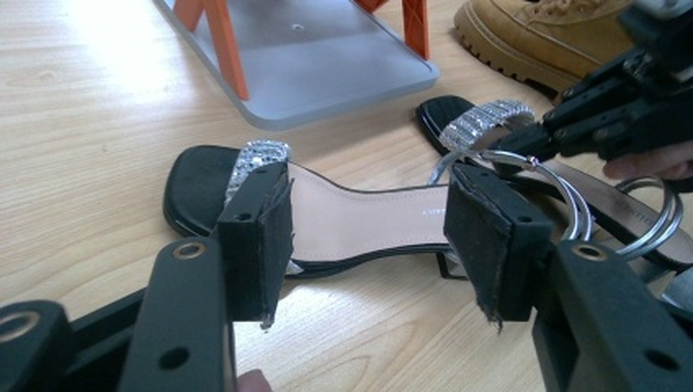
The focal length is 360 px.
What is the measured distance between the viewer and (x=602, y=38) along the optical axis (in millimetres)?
386

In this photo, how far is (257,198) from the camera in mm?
87

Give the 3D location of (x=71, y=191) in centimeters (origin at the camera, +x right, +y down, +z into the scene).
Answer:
(-17.0, -0.3, 21.8)

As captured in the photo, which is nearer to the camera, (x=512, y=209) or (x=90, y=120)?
(x=512, y=209)

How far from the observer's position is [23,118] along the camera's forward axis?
24.1cm

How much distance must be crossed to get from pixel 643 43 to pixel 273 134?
252 millimetres

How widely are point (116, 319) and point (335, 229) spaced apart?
0.543 feet

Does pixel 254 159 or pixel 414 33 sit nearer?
pixel 254 159

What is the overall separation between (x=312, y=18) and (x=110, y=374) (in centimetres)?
42.7

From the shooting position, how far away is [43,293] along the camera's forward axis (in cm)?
18.1

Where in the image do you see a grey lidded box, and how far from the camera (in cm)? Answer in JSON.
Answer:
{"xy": [312, 67], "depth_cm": 35.3}

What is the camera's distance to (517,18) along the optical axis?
439 mm

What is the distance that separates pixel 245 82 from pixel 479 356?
27.9 centimetres

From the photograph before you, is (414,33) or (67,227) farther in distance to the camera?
(414,33)

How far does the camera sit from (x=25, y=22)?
299 mm

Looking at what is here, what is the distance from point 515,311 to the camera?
82 millimetres

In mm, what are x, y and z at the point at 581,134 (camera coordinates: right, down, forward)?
(147, -38, 220)

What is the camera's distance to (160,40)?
13.07 inches
